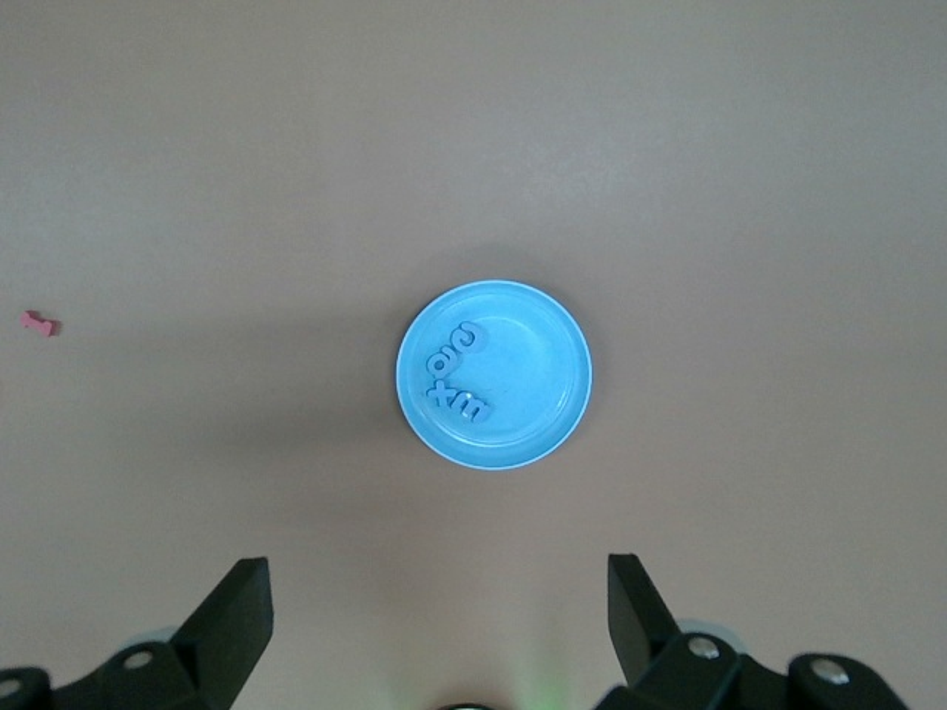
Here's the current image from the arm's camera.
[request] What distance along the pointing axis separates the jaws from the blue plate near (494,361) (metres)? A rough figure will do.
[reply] Still 0.43 metres.
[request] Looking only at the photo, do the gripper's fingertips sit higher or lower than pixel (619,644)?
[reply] The gripper's fingertips are higher in the photo.
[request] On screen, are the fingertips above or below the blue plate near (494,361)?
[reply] In the image, the fingertips are below the blue plate near (494,361).
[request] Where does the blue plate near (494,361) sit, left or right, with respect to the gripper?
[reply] It's right for the blue plate near (494,361).
